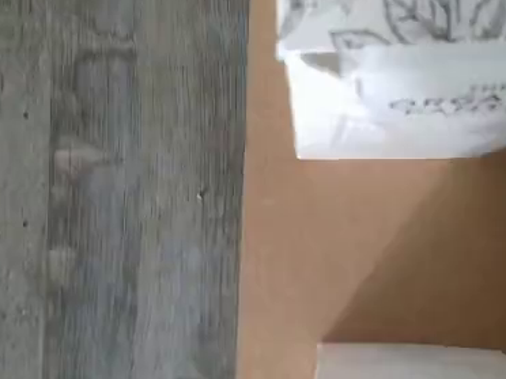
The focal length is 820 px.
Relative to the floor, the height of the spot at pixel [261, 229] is 70 millimeters.
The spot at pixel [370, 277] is 72 millimeters above the floor.
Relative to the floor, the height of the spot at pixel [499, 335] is 75 millimeters.
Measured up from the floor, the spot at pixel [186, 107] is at 0 millimeters.
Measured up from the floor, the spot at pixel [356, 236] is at 72 millimeters.
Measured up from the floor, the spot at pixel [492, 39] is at 260 millimeters.
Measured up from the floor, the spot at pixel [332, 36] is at 256 millimeters.
